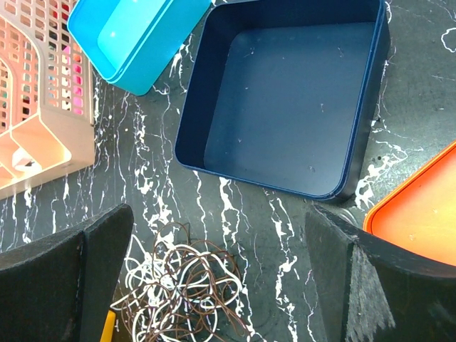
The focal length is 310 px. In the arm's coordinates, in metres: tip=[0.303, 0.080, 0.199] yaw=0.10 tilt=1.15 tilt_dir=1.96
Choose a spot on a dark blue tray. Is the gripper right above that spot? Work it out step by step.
Dark blue tray: at (285, 81)
Where the gripper would land: (322, 221)
Error right in the picture ≈ -0.030 m
Error up in the picture ≈ 0.155 m
Picture right, in the arm's axes = (cos(yaw), sin(yaw)) = (cos(0.10), sin(0.10)) = (0.995, 0.100)
Picture up, in the arm's axes = (-sin(yaw), cos(yaw)) = (-0.100, 0.995)
Move = error right × picture right + error up × picture up = -0.030 × (0.995, 0.100) + 0.155 × (-0.100, 0.995) = (-0.045, 0.151) m
Target = tip + move = (0.303, 0.080) + (-0.045, 0.151) = (0.258, 0.231) m
Length of the move = √((-0.045)² + 0.151²) = 0.158 m
Lined up (within 0.02 m)? 0.158 ≥ 0.02, so no
